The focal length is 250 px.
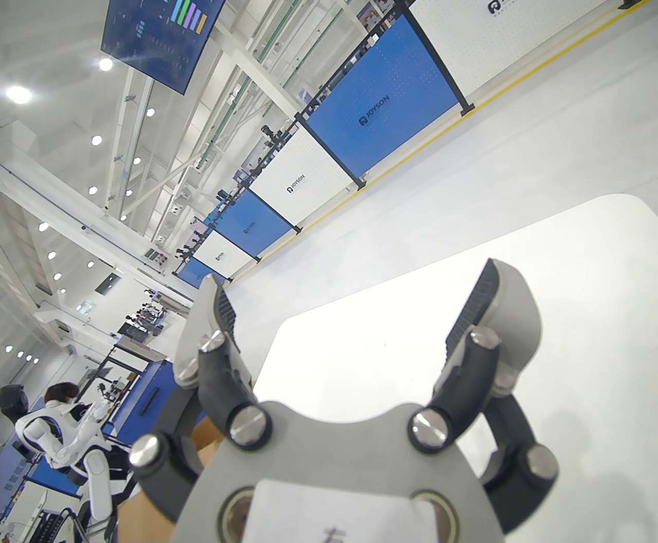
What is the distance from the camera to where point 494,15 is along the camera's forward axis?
1.871 meters

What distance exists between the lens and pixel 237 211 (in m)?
4.465

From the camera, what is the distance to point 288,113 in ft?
11.557

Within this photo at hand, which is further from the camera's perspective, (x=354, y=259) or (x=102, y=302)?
(x=102, y=302)

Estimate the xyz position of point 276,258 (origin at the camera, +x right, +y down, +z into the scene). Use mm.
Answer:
(-1040, -11, 4311)

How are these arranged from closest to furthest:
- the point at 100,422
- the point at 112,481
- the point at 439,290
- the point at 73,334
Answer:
the point at 439,290
the point at 100,422
the point at 112,481
the point at 73,334

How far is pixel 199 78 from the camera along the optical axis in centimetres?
361.0

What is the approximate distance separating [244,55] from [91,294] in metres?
6.102

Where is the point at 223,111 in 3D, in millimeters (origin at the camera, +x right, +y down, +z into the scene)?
(-1954, -2544, 4117)

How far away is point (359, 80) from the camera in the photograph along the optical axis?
8.243 feet

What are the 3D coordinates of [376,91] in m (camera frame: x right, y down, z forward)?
(0.402, -1.753, 2.546)

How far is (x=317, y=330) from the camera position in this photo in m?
0.753

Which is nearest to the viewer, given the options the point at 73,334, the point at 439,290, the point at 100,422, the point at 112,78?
the point at 439,290

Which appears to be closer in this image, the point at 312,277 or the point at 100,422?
the point at 100,422

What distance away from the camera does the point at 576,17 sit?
1.729 metres

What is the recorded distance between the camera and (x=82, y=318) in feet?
16.743

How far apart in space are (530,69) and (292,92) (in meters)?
2.990

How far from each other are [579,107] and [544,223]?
176.9cm

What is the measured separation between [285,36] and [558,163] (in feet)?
12.659

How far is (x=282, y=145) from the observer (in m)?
3.362

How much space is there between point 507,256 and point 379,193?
101.74 inches

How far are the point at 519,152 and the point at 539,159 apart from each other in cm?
20.2

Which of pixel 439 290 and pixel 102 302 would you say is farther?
pixel 102 302
